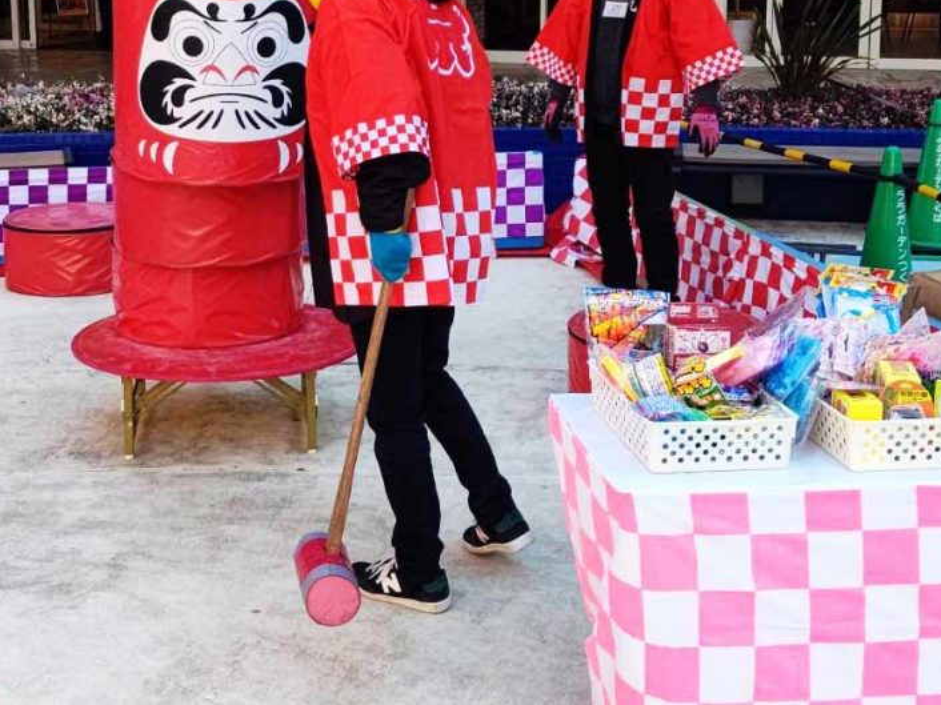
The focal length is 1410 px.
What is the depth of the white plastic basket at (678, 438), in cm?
243.4
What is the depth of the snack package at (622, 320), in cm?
295.9
